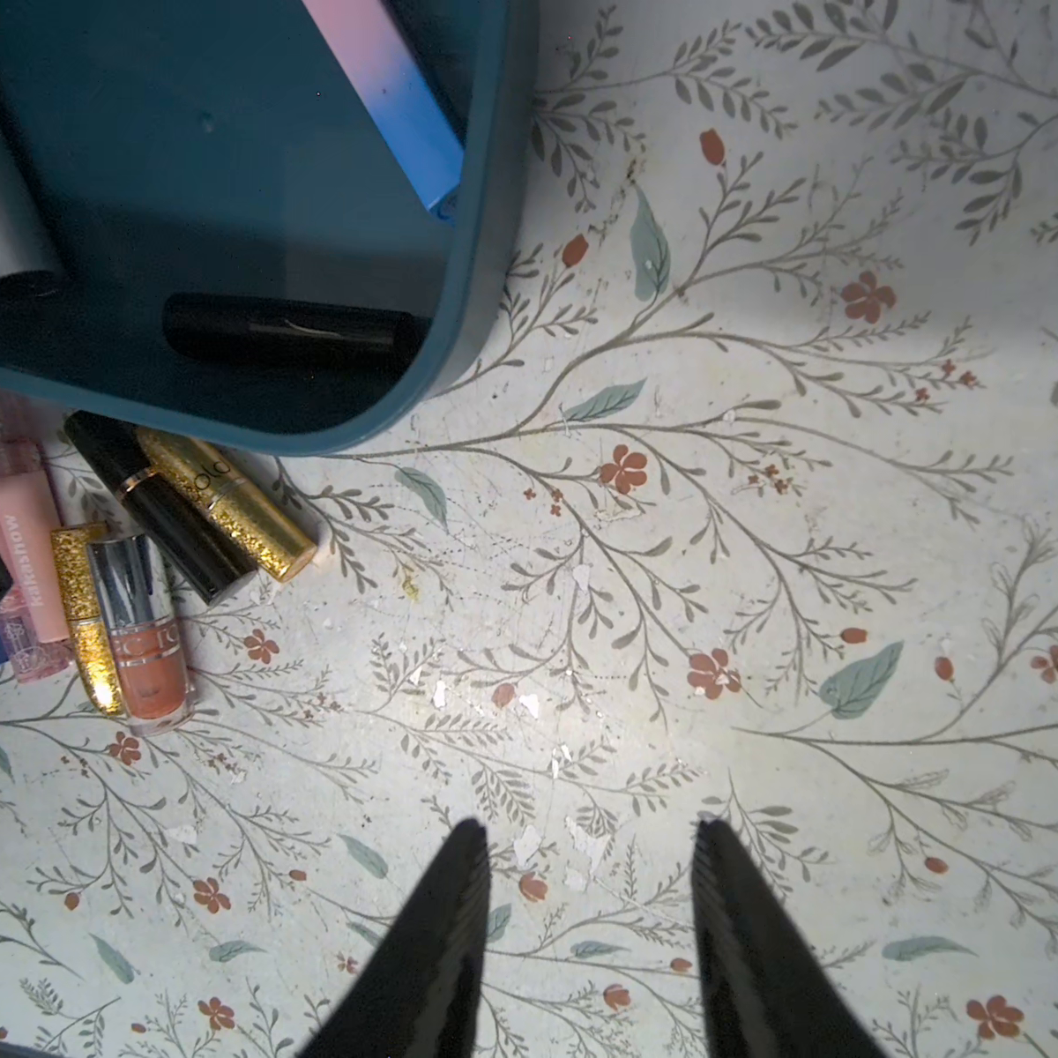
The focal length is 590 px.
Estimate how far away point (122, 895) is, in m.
0.279
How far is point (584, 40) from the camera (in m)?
0.181
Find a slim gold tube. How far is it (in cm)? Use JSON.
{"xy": [81, 607], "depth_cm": 22.9}
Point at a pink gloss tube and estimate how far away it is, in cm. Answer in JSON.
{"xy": [40, 659], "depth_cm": 24.3}
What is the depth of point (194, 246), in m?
0.206
